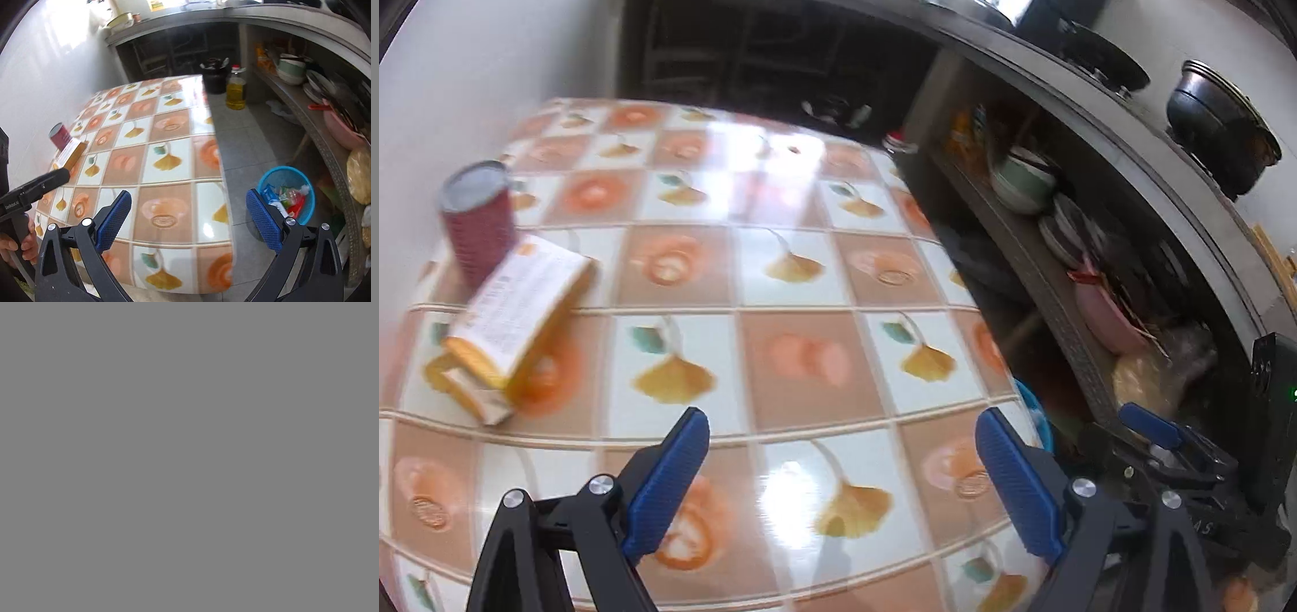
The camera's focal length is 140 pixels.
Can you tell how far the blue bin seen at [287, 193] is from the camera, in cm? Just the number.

47.7

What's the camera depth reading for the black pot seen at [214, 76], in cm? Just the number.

108.1

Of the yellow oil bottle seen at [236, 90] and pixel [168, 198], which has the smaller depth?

pixel [168, 198]

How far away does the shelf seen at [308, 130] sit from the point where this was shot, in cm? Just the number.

43.4

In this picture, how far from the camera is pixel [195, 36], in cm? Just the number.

104.6

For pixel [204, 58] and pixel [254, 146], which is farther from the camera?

pixel [204, 58]

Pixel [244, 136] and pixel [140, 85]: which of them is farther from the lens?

pixel [244, 136]

